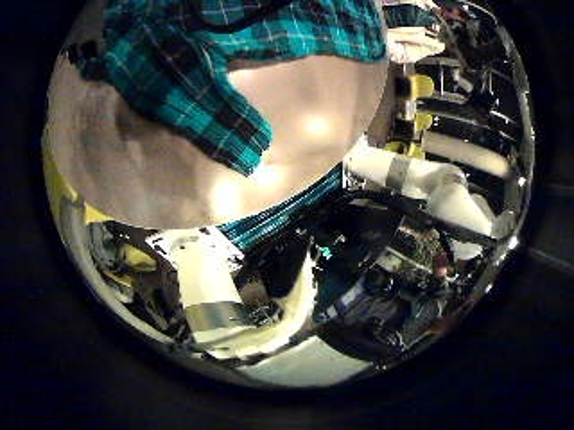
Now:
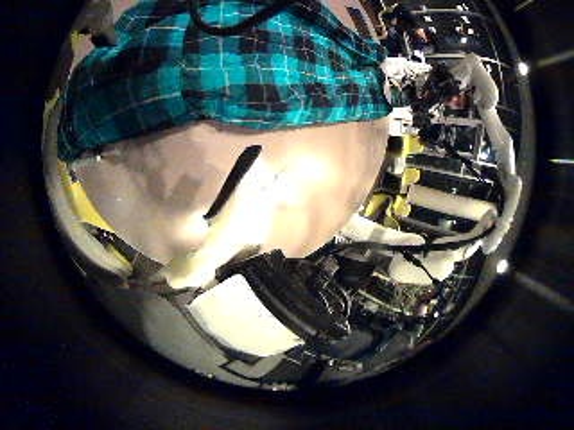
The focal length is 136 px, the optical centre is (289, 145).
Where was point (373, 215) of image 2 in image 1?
hidden
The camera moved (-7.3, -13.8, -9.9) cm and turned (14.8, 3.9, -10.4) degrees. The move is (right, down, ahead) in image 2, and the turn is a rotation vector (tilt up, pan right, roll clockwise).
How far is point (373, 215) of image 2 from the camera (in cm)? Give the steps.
Match in image 1: hidden, so can't triangulate
Depth ≈ 275.1 cm
